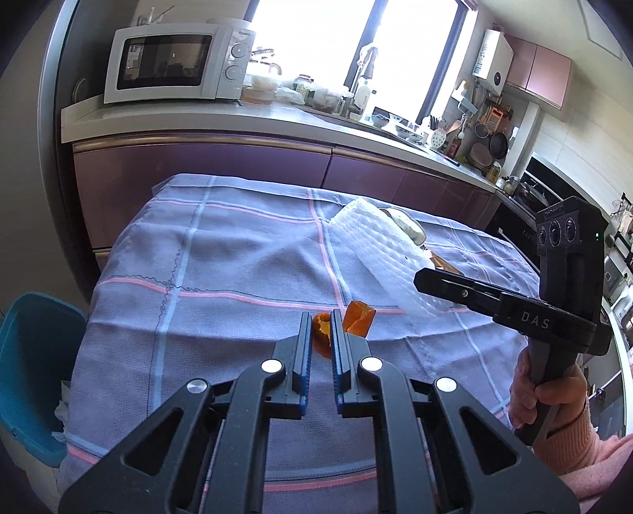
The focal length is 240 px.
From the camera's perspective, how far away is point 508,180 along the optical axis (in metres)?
1.48

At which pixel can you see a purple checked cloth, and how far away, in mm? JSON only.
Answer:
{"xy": [222, 257], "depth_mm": 243}

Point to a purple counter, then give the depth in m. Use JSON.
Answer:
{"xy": [237, 166], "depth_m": 0.568}

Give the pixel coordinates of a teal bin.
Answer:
[28, 367]

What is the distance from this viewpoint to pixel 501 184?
4.881 ft

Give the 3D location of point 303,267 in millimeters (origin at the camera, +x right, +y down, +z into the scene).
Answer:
(-18, 13, 269)

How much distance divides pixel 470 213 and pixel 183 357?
5.458 ft

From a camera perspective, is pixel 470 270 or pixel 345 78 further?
pixel 345 78

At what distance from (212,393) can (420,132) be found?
1.77m

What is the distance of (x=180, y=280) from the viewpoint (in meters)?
0.20

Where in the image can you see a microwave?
(173, 63)

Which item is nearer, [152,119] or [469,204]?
[152,119]

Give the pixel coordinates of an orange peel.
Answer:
(358, 319)

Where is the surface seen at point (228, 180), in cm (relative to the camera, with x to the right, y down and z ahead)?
(-14.7, -12.2, 36.6)

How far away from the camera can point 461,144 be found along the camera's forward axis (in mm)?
1609

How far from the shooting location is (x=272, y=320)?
20.5 centimetres

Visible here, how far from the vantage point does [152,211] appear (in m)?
0.25

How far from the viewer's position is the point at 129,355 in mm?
129

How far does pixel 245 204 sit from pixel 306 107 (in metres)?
0.93

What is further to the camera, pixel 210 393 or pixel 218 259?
pixel 218 259

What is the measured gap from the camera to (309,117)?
0.71 metres

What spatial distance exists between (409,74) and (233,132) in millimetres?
1470
